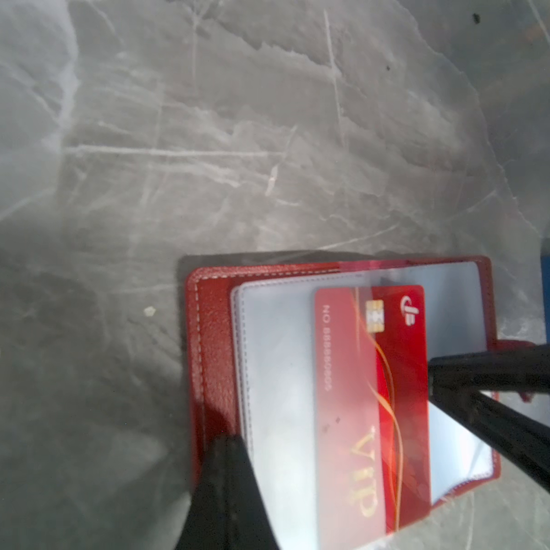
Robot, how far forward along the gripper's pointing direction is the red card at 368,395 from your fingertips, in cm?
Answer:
The approach-axis offset between the TCP and the red card at 368,395 is 2 cm.
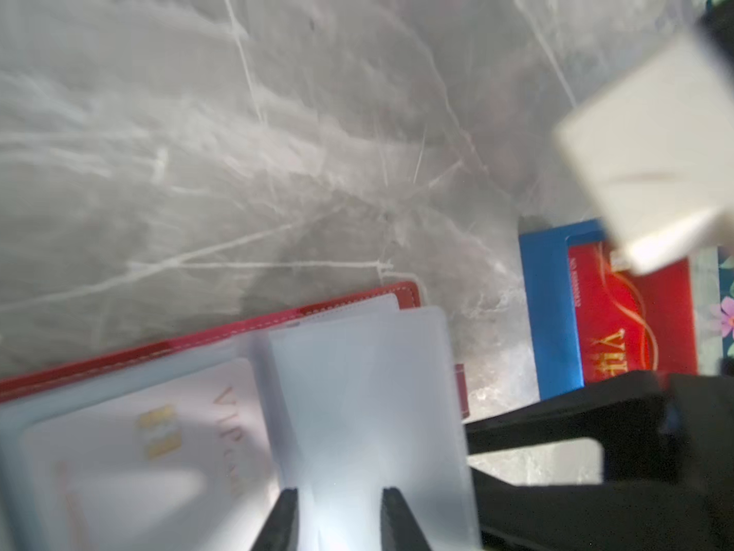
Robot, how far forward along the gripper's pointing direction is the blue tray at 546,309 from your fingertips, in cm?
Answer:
The approach-axis offset between the TCP and the blue tray at 546,309 is 12 cm.
